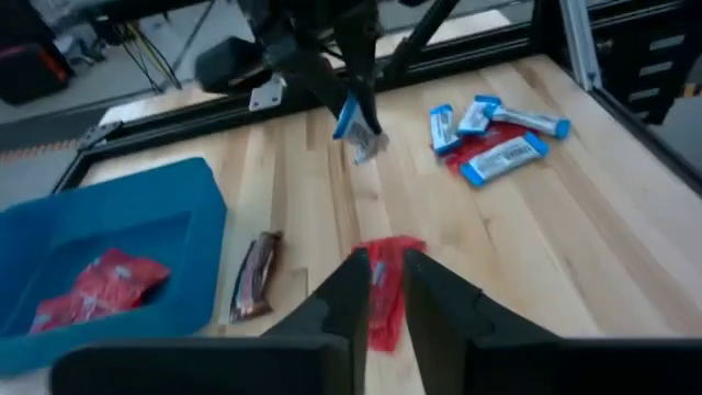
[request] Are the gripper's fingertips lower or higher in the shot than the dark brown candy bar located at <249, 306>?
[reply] higher
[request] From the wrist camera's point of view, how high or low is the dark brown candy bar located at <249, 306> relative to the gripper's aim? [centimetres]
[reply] 14.3 centimetres down
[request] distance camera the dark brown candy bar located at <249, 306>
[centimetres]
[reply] 31.9 centimetres
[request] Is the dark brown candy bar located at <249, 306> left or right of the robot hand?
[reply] left
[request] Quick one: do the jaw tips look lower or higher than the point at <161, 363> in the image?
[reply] higher
